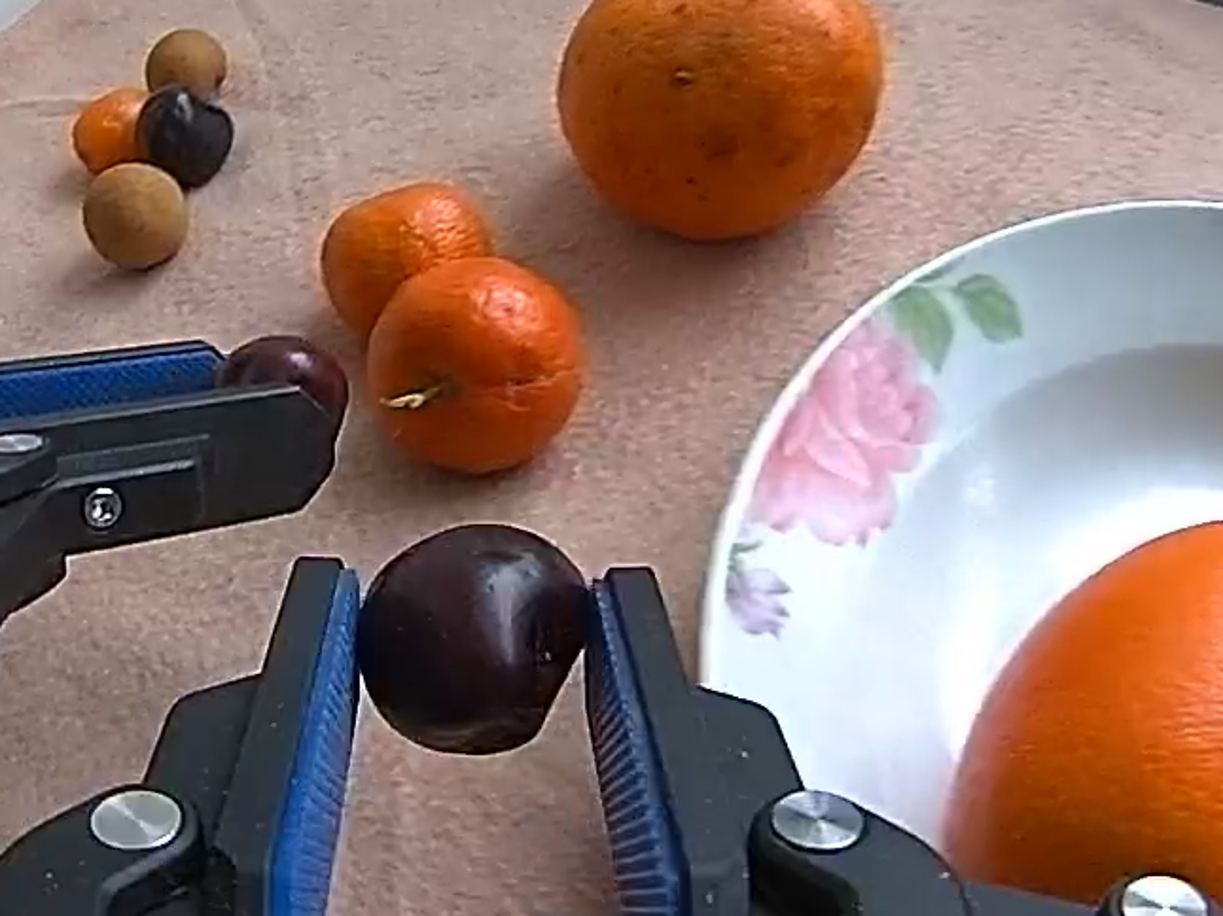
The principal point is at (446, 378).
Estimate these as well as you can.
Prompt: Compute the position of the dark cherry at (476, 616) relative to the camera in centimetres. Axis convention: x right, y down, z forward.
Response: (0.2, 3.0, 11.0)

